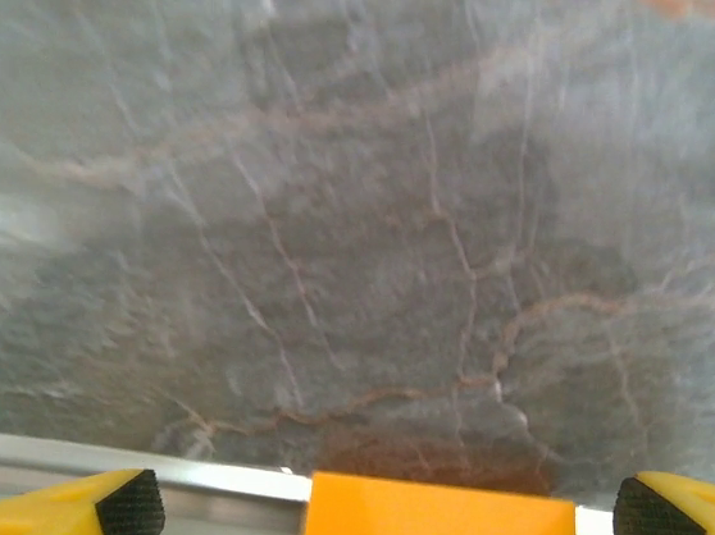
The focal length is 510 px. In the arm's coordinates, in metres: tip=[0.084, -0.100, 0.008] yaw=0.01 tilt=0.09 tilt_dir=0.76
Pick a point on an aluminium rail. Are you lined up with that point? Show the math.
Aluminium rail: at (222, 484)
Where the gripper would land: (388, 494)
Offset right in the image ~ -0.031 m
Offset up in the image ~ 0.001 m
Image right, in the arm's axes = (cos(yaw), sin(yaw)) = (cos(0.01), sin(0.01)) = (1.000, 0.010)
Image up, in the arm's axes = (-sin(yaw), cos(yaw)) = (-0.010, 1.000)
Move = offset right * image right + offset up * image up = -0.031 * (1.000, 0.010) + 0.001 * (-0.010, 1.000) = (-0.031, 0.001) m
New position = tip + move = (0.084, -0.100) + (-0.031, 0.001) = (0.053, -0.099) m
Distance to move = sqrt((-0.031)**2 + 0.001**2) = 0.031 m
Lined up (within 0.02 m)? 0.031 >= 0.02, so no
